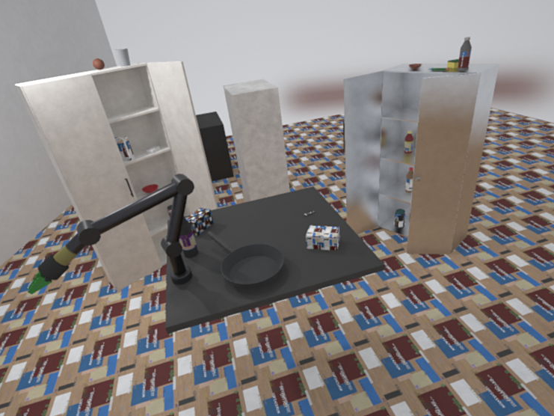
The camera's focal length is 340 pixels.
Query: Work out which of point column 256, row 245 and point column 42, row 364 is closer to the camera.
[A] point column 256, row 245
[B] point column 42, row 364
Result: [A] point column 256, row 245
Query: Estimate how far the bottle at pixel column 188, row 240 lies from point column 455, row 295 in the physical scene.
[A] 5.97m
[B] 3.20m
[C] 1.72m
[D] 0.92m
Result: [C] 1.72m
Query: nearer the camera? the bottle at pixel column 188, row 240 or point column 455, row 295
[A] point column 455, row 295
[B] the bottle at pixel column 188, row 240
Result: [B] the bottle at pixel column 188, row 240
Query: Estimate the real-world distance between the box at pixel column 200, row 221 and point column 256, row 245.
[A] 0.35m
[B] 0.69m
[C] 2.70m
[D] 1.36m
Result: [A] 0.35m
Query: how far away is point column 42, row 364 from point column 259, row 256
[A] 1.68m
[B] 11.00m
[C] 5.88m
[D] 3.14m
Result: [A] 1.68m
Query: distance camera the box at pixel column 200, row 221
[A] 1.58m
[B] 0.41m
[C] 1.01m
[D] 0.65m
Result: [A] 1.58m
Query: Quick one: point column 259, row 256 nearer the lens than point column 176, row 215?
[A] No
[B] Yes
Result: [A] No
Query: Point column 309, row 233 is less than 2.1m from camera, true?
[A] Yes
[B] No
Result: [A] Yes
